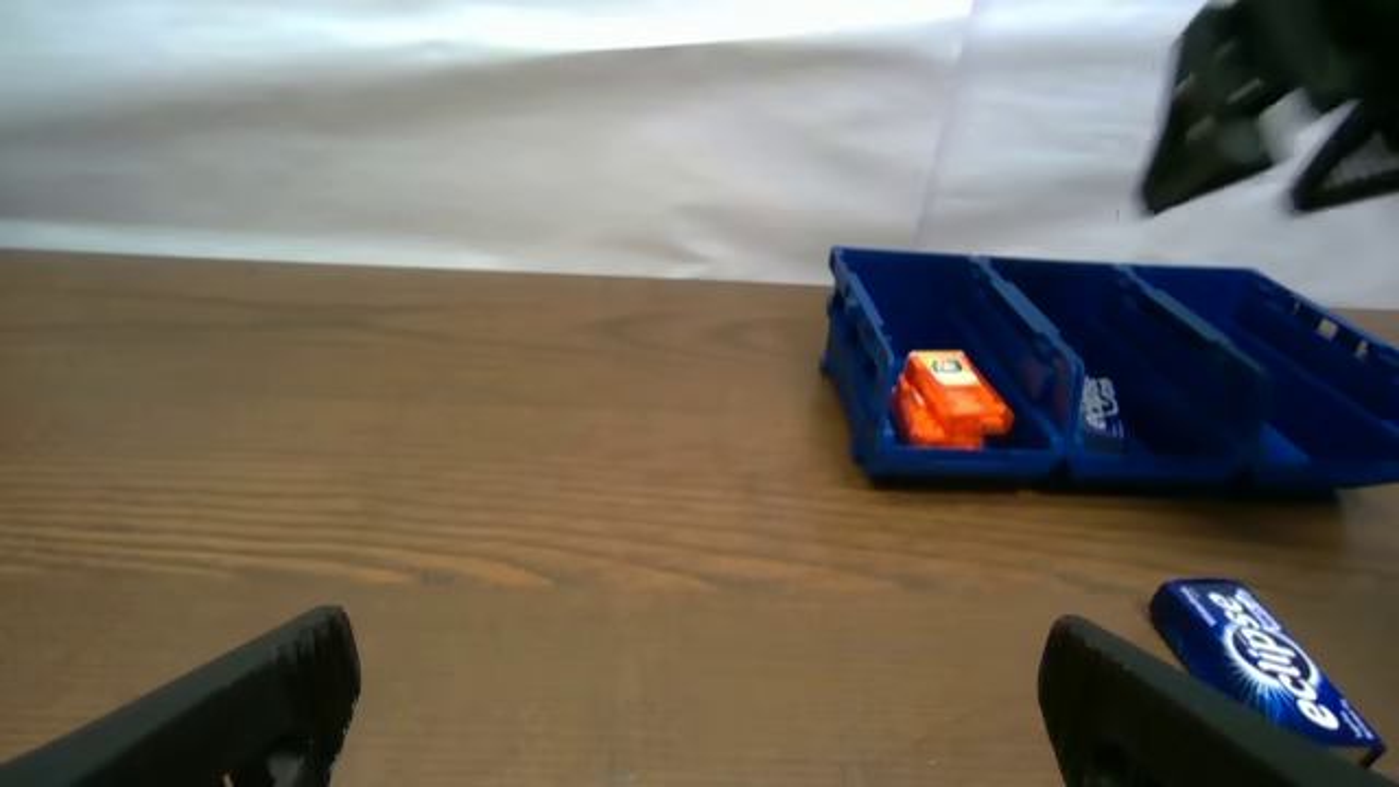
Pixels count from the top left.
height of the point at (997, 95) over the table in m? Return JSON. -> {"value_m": 0.162}
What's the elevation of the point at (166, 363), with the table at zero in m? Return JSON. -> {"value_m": 0.000}
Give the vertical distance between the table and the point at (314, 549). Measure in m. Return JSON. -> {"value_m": 0.000}
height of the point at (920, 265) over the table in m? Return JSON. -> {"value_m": 0.076}
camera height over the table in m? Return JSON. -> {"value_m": 0.249}
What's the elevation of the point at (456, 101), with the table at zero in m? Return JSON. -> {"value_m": 0.136}
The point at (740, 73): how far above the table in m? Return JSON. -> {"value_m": 0.166}
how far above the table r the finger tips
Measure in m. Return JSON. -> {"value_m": 0.167}
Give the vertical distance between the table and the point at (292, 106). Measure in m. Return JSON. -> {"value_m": 0.126}
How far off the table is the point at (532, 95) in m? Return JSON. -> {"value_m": 0.143}
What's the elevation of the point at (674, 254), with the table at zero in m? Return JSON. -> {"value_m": 0.026}
